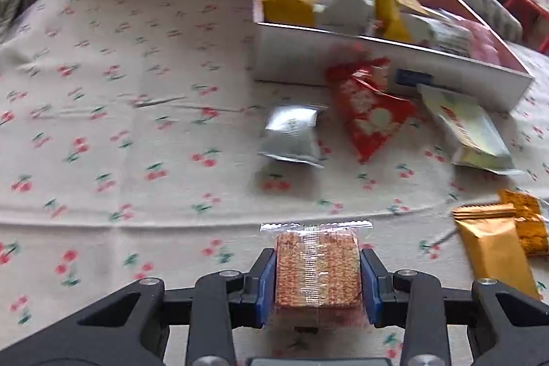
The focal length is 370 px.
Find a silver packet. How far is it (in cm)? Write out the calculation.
Pixel: (291, 134)
Opposite edges: (263, 134), (317, 136)
Apparent span = sqrt((317 - 263)^2 + (136 - 134)^2) = 54 px
Real span ≈ 3.1 cm
Distance = focal length * real span / apparent span = 370 * 3.1 / 54 = 21.2 cm
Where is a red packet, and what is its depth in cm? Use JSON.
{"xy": [370, 114], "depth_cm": 22.9}
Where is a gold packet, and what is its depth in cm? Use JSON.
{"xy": [498, 252], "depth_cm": 18.8}
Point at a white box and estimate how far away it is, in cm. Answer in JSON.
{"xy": [365, 47], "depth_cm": 25.0}
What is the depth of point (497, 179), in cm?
24.7
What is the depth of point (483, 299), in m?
0.083
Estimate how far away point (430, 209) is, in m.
0.215
